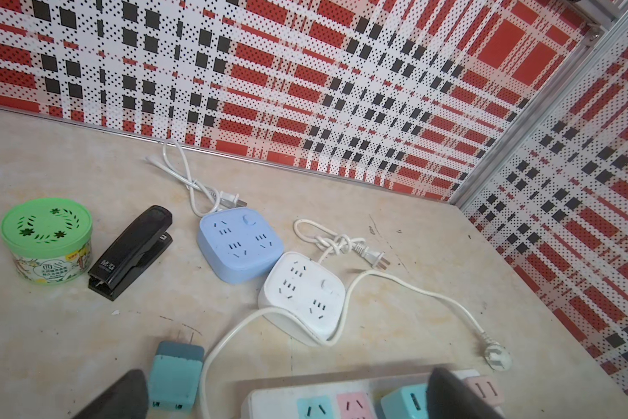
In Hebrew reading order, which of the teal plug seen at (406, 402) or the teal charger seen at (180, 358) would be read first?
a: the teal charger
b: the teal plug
b
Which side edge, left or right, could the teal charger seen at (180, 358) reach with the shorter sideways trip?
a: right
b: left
b
